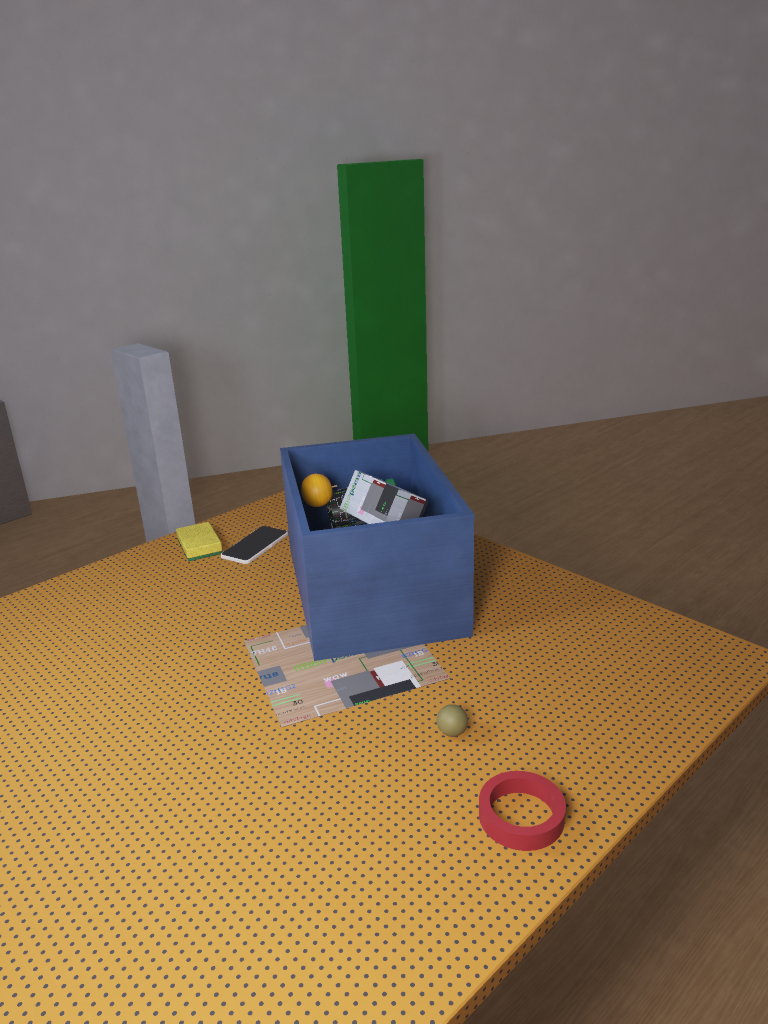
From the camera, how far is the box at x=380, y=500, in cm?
130 centimetres
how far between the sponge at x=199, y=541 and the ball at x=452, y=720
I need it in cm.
73 centimetres
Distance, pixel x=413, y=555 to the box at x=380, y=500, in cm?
14 centimetres
